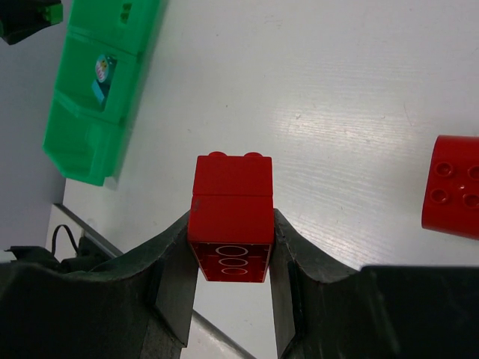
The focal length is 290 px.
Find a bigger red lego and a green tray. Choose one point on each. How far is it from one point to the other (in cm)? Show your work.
Bigger red lego: pixel (232, 216), depth ~ 11.4 cm
Green tray: pixel (85, 134), depth ~ 64.0 cm
Offset across the image ~ 36.3 cm
Depth offset = 64.0 - 11.4 = 52.6 cm
Total distance = sqrt(offset across the image**2 + depth offset**2) = sqrt(36.3**2 + 52.6**2) = 63.9 cm
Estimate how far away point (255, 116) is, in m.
0.352
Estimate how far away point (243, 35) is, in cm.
37.1
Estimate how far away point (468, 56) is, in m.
0.224
